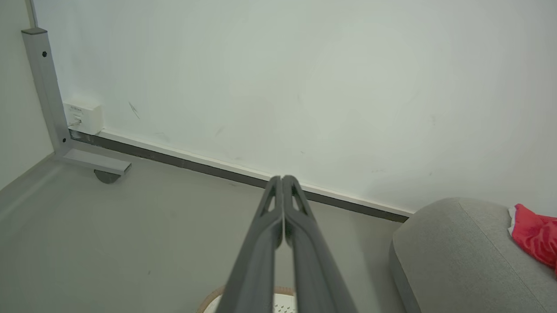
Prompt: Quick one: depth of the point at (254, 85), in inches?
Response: 22.0 inches

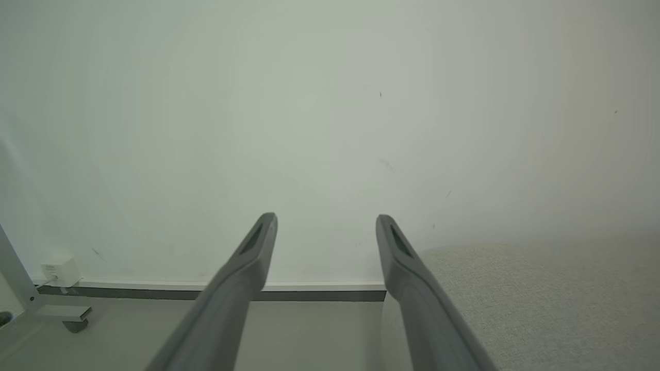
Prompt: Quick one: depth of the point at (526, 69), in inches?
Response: 19.9 inches

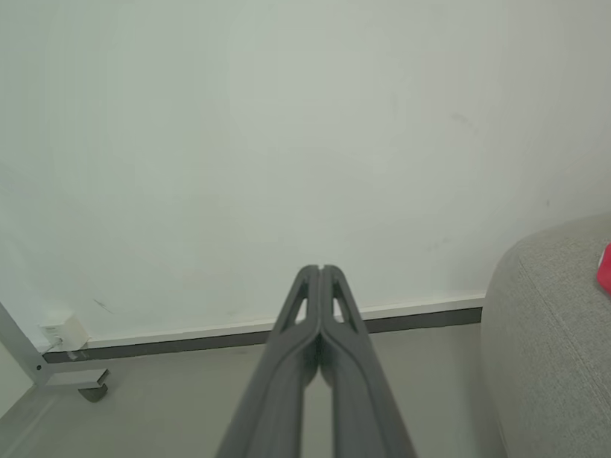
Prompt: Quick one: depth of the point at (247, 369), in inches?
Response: 30.1 inches

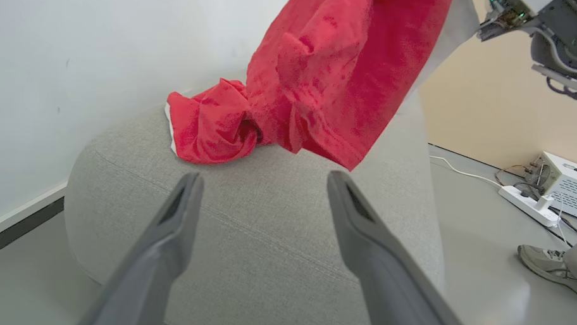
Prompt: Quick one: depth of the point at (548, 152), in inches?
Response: 55.9 inches

